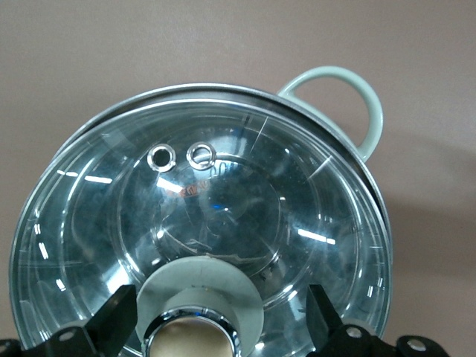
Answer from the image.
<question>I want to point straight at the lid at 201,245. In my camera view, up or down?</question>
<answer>up</answer>
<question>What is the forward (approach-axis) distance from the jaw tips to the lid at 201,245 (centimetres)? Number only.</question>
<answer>2.8</answer>
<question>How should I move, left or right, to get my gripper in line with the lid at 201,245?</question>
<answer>left</answer>
